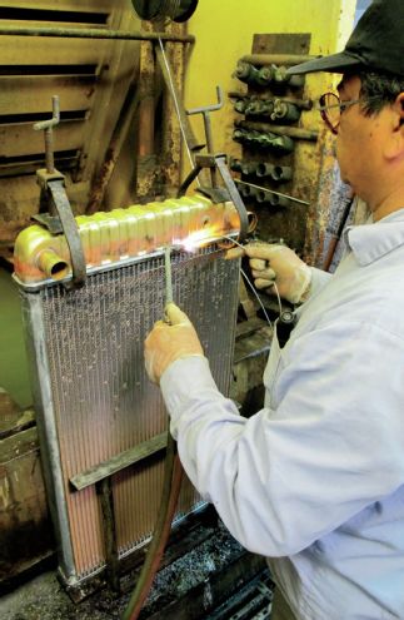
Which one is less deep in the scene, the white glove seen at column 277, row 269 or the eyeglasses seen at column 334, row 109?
the eyeglasses
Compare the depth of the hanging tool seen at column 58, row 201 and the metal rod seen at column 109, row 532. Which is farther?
the metal rod
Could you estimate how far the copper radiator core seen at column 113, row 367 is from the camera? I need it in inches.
50.7 in
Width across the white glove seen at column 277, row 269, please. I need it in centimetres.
8.7 cm
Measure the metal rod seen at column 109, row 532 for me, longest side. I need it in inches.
7.9 in
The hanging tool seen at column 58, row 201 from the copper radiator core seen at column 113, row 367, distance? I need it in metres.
0.312 m
